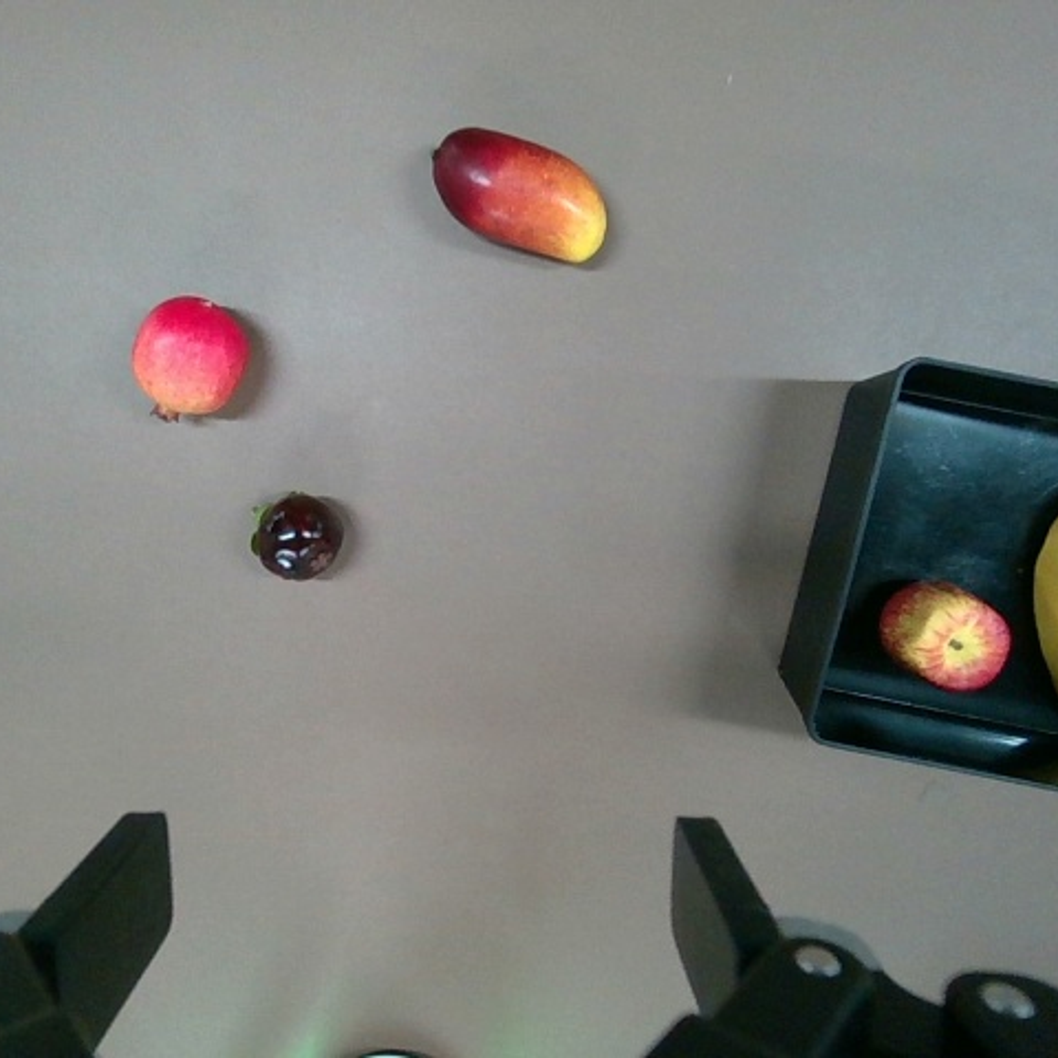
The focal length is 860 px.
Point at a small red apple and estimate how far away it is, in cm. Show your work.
Position in the image: (940, 629)
Endpoints: (923, 678), (966, 591)
Span in pixels = sqrt((966 - 923)^2 + (678 - 591)^2) = 97 px
Actual span: about 6.3 cm
Depth = focal length * actual span / span in pixels = 860 * 6.3 / 97 = 55.9 cm
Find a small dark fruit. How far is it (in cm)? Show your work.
Position in the image: (298, 538)
Endpoints: (283, 578), (311, 497)
Span in pixels = sqrt((311 - 283)^2 + (578 - 497)^2) = 86 px
Actual span: about 6.0 cm
Depth = focal length * actual span / span in pixels = 860 * 6.0 / 86 = 60.0 cm
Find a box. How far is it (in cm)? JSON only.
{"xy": [959, 461], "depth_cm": 59.5}
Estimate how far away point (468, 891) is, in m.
0.67
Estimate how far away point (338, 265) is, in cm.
60.4
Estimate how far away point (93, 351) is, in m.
0.63
